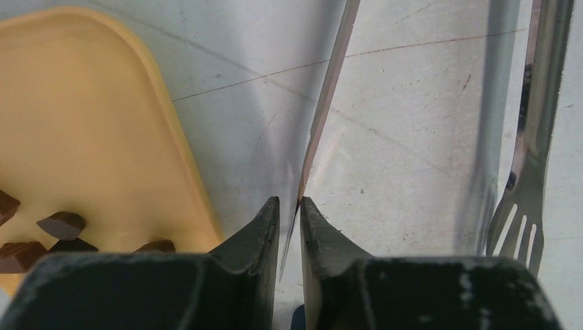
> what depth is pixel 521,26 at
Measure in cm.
12.1cm
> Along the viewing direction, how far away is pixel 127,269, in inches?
1.3in
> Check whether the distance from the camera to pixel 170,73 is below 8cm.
no
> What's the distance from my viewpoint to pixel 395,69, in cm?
13.6cm
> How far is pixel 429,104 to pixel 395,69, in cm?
2.4cm
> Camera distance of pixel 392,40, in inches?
5.1in
